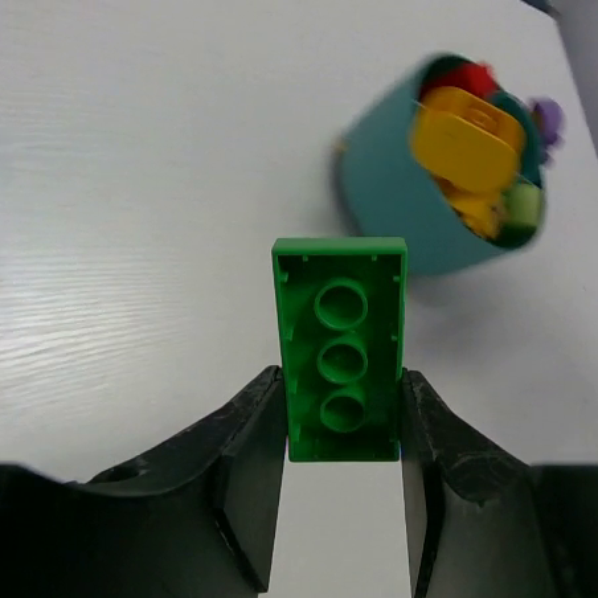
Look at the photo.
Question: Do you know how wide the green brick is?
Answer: Approx. 31 mm.

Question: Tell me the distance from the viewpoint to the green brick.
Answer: Approx. 124 mm.

